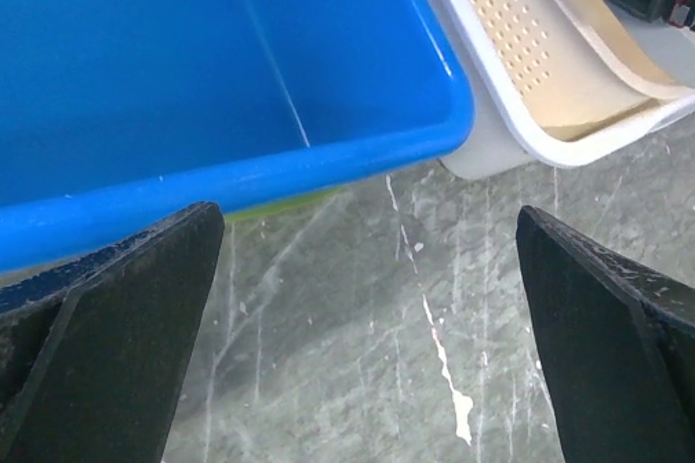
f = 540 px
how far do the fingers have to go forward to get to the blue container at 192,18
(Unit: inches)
9.0 in
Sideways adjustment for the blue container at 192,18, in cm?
left: 14.0 cm
